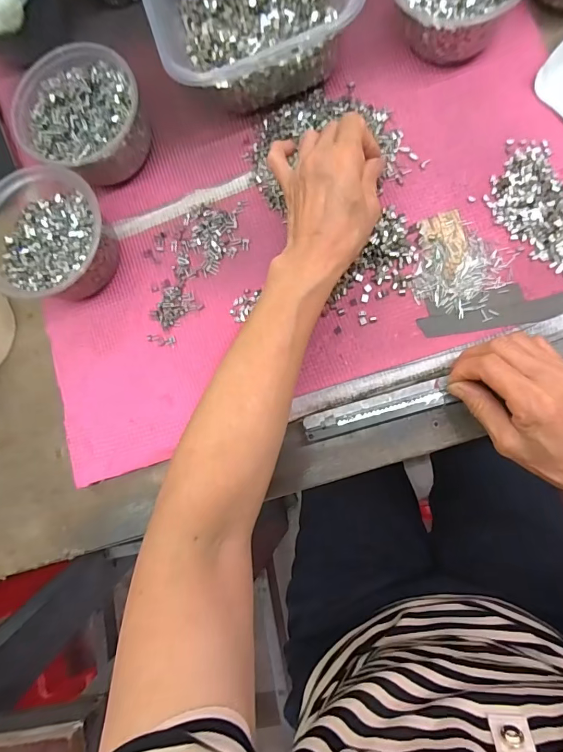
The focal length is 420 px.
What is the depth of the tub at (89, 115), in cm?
39.2
